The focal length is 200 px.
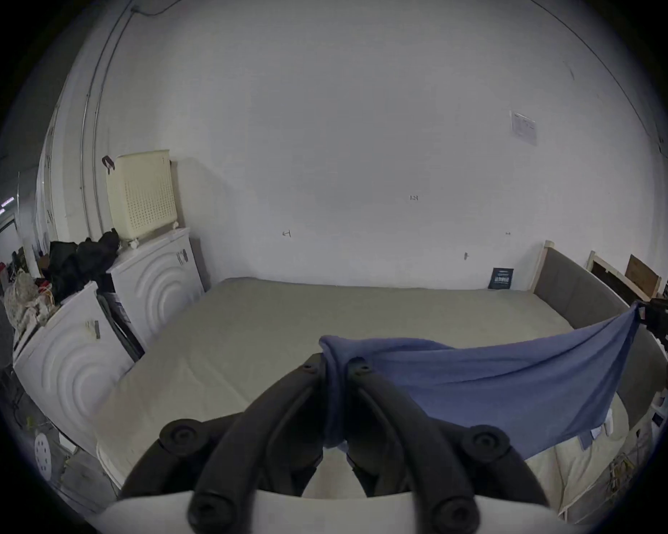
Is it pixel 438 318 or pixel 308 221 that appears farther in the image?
pixel 308 221

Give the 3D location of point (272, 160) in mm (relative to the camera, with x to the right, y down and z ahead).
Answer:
(-303, -525, 888)

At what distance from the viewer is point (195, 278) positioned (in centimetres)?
105.0

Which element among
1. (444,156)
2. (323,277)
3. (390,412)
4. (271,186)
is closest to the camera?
(390,412)

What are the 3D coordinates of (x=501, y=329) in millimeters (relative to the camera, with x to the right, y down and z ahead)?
(724, 267, 663)

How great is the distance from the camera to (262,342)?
67.8cm

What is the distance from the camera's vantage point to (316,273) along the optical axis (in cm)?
111.2

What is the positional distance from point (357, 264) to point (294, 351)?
57.3cm

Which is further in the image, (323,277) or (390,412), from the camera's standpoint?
(323,277)

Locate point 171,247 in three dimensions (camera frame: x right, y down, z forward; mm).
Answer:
(-861, -109, 860)

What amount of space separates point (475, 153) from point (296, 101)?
0.896m

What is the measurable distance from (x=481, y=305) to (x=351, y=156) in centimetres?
96.0

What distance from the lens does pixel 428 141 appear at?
0.766m

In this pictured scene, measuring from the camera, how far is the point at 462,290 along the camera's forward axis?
0.989 m

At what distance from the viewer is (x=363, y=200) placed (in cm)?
92.8

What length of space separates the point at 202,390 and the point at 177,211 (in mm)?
1118

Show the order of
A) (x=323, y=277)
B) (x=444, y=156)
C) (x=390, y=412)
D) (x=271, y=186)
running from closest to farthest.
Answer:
(x=390, y=412) → (x=444, y=156) → (x=271, y=186) → (x=323, y=277)

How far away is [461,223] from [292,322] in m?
0.942

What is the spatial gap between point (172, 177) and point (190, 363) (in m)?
1.135

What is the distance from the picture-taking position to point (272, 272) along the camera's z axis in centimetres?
114.4

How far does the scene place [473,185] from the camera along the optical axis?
31.95 inches

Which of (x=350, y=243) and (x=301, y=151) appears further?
(x=350, y=243)

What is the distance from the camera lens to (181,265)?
93.5 centimetres
